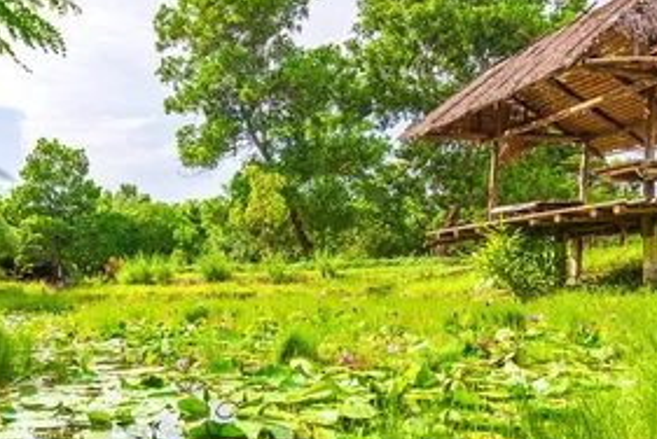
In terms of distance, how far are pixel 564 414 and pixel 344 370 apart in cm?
138

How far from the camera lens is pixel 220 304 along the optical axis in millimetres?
8476

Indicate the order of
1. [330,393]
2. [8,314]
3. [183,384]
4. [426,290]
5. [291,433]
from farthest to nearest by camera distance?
[426,290], [8,314], [183,384], [330,393], [291,433]

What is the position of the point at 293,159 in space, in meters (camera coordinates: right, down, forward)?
(-1.55, -2.18, 23.61)

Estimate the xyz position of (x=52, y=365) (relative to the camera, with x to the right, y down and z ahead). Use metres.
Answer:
(-2.07, 1.09, 4.05)

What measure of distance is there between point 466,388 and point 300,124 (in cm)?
2199

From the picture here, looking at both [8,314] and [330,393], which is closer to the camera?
[330,393]

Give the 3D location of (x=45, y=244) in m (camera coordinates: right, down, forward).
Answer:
(-16.48, 1.30, 32.16)

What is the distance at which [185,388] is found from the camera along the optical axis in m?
3.02

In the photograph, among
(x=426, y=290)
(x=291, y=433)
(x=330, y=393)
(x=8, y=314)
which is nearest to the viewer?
(x=291, y=433)

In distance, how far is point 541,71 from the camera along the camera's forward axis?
9.48 meters

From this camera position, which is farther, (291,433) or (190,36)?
(190,36)

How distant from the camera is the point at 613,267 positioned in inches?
428

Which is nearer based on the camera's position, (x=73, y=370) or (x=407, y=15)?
(x=73, y=370)

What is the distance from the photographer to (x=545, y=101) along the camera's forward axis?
11.7 m

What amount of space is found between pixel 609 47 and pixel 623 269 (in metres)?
3.29

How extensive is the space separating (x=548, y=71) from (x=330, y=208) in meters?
14.6

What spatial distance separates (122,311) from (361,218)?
17.1 metres

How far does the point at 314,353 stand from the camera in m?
3.92

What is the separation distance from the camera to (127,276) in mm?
15390

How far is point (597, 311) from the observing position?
588cm

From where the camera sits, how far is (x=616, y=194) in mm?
22090

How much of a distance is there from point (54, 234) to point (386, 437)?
34.6 metres
